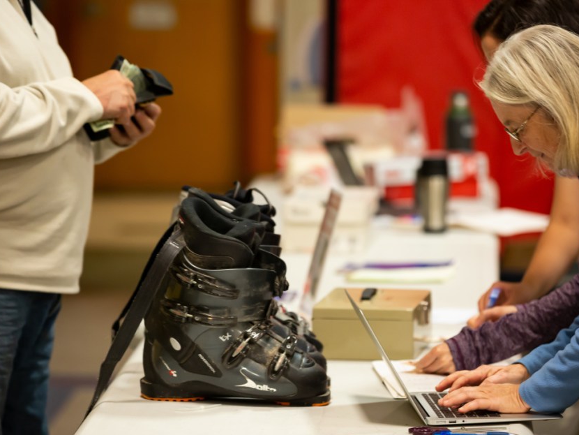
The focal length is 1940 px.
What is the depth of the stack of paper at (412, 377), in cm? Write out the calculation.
Opposite edges: (377, 377), (444, 377)
Real span ≈ 11.3 cm
Span in the image = 444 - 377 = 67 px
Depth = focal length · real span / span in the image = 1940 · 11.3 / 67 = 327.2 cm
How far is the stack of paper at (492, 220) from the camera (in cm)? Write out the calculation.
Opposite edges: (448, 222), (548, 222)
Real span ≈ 26.6 cm
Span in the image = 548 - 448 = 100 px
Depth = focal length · real span / span in the image = 1940 · 26.6 / 100 = 516.0 cm
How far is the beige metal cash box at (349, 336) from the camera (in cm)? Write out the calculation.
Opposite edges: (311, 324), (430, 324)
Real span ≈ 21.2 cm
Span in the image = 430 - 311 = 119 px
Depth = focal length · real span / span in the image = 1940 · 21.2 / 119 = 345.6 cm
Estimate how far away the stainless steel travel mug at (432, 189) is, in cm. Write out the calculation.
Opposite edges: (432, 155), (432, 232)
Real span ≈ 19.4 cm
Span in the image = 232 - 155 = 77 px
Depth = focal length · real span / span in the image = 1940 · 19.4 / 77 = 488.8 cm
